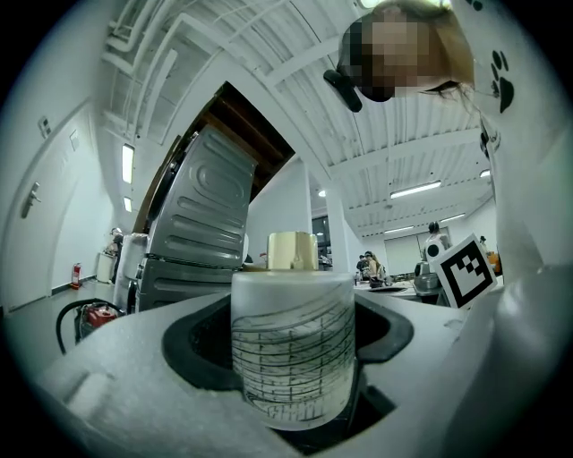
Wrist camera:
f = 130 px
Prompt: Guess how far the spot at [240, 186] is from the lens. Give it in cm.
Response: I'd say 83.1 cm.

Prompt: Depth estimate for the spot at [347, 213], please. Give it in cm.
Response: About 367.5 cm.

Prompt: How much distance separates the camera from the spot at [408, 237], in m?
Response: Approximately 4.381 m.

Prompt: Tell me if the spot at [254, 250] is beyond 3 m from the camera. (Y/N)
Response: N

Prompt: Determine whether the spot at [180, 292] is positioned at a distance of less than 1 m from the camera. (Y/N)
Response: Y

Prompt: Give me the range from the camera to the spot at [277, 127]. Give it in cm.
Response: 131.5 cm.

